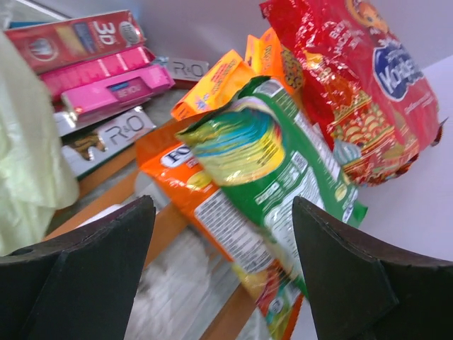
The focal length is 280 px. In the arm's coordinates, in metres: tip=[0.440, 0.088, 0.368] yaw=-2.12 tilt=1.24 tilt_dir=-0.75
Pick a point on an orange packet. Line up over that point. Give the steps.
Orange packet: at (204, 188)
Where the gripper would land: (193, 213)
Offset right in the picture ≈ 0.005 m
Offset up in the picture ≈ 0.016 m
Picture right, in the arm's axes = (cos(yaw), sin(yaw)) = (cos(-2.12), sin(-2.12)) = (-0.522, -0.853)
Picture up, in the arm's axes = (-sin(yaw), cos(yaw)) = (0.853, -0.522)
Move = offset right × picture right + offset up × picture up = 0.005 × (-0.522, -0.853) + 0.016 × (0.853, -0.522) = (0.011, -0.013) m
Goal = tip + move = (0.440, 0.088) + (0.011, -0.013) = (0.451, 0.075) m
Length of the move = √(0.011² + (-0.013)²) = 0.017 m
Lined up to begin with (within 0.02 m)? 0.017 < 0.02, so yes
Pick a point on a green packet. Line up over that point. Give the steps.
Green packet: at (276, 163)
Where the gripper would land: (193, 213)
Offset right in the picture ≈ 0.035 m
Offset up in the picture ≈ 0.027 m
Picture right, in the arm's axes = (cos(yaw), sin(yaw)) = (cos(-2.12), sin(-2.12)) = (-0.522, -0.853)
Picture up, in the arm's axes = (-sin(yaw), cos(yaw)) = (0.853, -0.522)
Move = offset right × picture right + offset up × picture up = 0.035 × (-0.522, -0.853) + 0.027 × (0.853, -0.522) = (0.005, -0.044) m
Goal = tip + move = (0.440, 0.088) + (0.005, -0.044) = (0.445, 0.044) m
Length of the move = √(0.005² + (-0.044)²) = 0.044 m
Lined up to begin with (within 0.02 m)? 0.044 ≥ 0.02, so no
